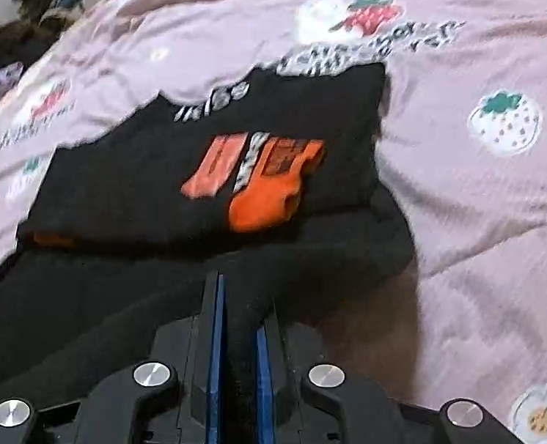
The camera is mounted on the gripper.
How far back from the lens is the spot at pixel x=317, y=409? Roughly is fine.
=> Approximately 3 inches.
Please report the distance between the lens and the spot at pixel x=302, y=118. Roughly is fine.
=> Approximately 15 inches.
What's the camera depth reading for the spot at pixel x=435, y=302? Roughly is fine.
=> Approximately 9 inches.
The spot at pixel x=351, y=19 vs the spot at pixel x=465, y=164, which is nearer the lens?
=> The spot at pixel x=465, y=164.
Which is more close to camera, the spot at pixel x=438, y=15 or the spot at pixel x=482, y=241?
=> The spot at pixel x=482, y=241.
